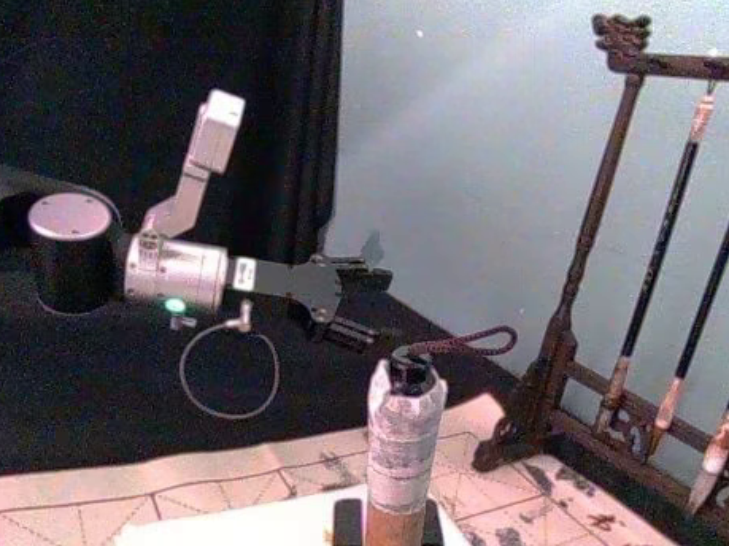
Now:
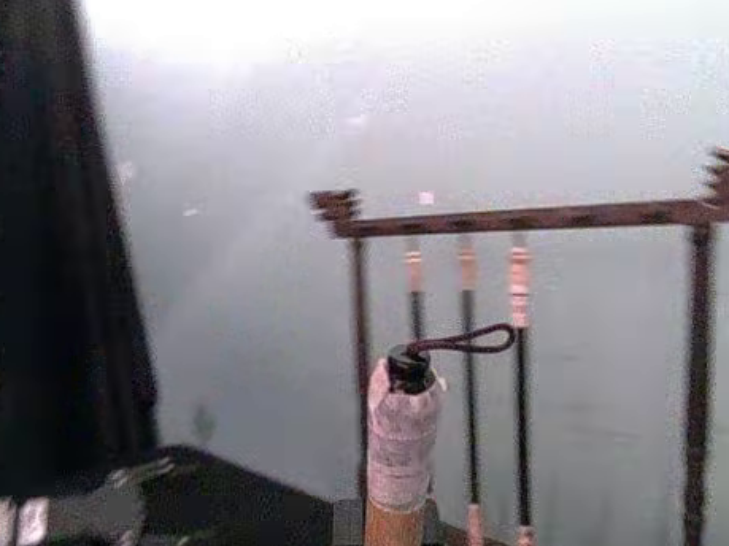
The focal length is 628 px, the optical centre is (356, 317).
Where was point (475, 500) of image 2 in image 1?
[681, 374]
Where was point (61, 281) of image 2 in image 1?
[272, 79]
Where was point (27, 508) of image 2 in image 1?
[240, 261]
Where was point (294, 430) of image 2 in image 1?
[468, 277]
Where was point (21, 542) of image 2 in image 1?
[234, 286]
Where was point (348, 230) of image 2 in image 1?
[628, 65]
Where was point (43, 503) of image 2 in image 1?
[252, 262]
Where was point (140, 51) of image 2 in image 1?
out of view
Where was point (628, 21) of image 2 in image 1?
out of view
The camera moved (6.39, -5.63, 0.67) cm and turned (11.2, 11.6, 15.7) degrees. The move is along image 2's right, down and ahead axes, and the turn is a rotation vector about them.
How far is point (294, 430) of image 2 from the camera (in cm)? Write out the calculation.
Match in image 1: (468, 277)
Lens distortion: small
Corrected for the turn = (468, 277) rotated by (-11.2, -11.6, -15.7) degrees = (343, 388)
Disparity in x = 343 - 294 = 49 px
Pixels from centre = 343 - 356 = -13 px
Depth = (focal length * move right - pixels from centre * move ahead) / disparity = (628 * 6.39 - (-13) * 0.67) / 49 = (4012.92 - (-8.71)) / 49 = 4021.63 / 49 = 82.1 cm
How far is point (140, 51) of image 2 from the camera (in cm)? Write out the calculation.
Match in image 1: out of view, so can't triangulate
Depth ~ 92.6 cm
